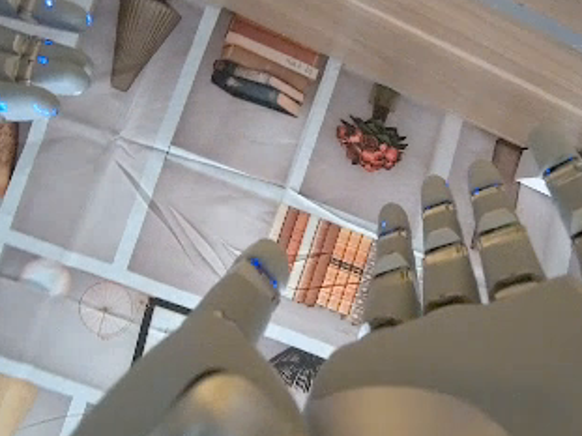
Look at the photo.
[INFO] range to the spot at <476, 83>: 430mm
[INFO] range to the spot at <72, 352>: 524mm
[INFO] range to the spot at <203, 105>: 518mm
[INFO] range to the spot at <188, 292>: 515mm
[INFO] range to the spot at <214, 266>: 514mm
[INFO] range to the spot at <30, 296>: 527mm
